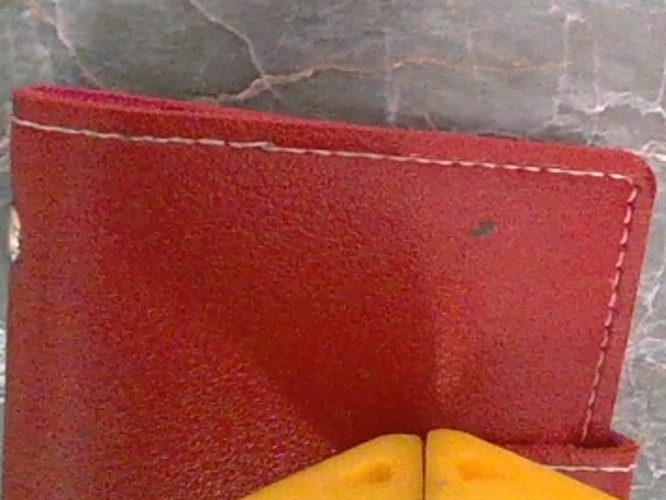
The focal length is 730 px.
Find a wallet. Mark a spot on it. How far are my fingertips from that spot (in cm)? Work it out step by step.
Where the fingertips would meet: at (427, 467), depth ≈ 9.3 cm
Wallet: at (253, 293), depth ≈ 8.7 cm
Ahead = object depth - fingertip depth = 8.7 - 9.3 = -0.6 cm
Right of the fingertips ≈ -2.1 cm
Down from the fingertips ≈ -2.3 cm
Straight-line distance = sqrt(ahead^2 + right^2 + down^2) = sqrt((-0.6)^2 + (-2.1)^2 + (-2.3)^2) = 3.2 cm
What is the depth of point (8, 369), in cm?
8.8
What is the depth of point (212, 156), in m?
0.081
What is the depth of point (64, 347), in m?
0.084
